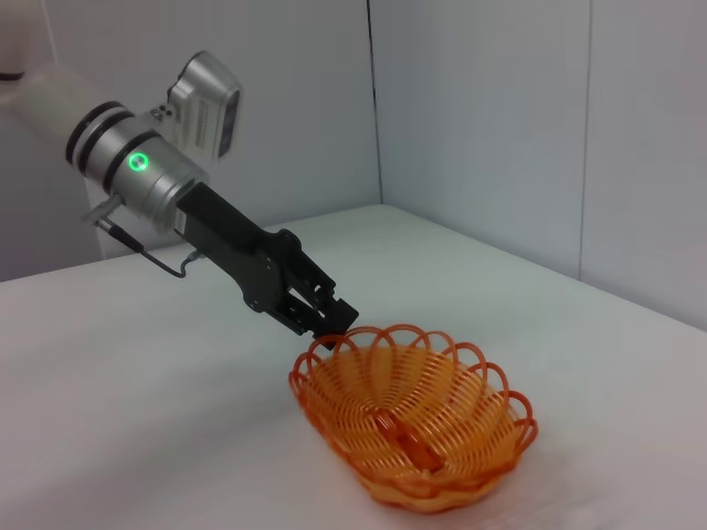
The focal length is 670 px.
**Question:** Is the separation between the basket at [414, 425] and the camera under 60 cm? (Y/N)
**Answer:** Y.

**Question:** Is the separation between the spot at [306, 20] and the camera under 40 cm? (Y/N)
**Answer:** N.

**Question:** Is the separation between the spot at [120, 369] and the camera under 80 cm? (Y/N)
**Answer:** Y.

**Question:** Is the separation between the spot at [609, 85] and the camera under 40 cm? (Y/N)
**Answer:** N.

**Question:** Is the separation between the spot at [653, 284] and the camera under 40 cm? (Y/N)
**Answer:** N.

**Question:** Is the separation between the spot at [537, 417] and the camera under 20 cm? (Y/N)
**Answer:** N.

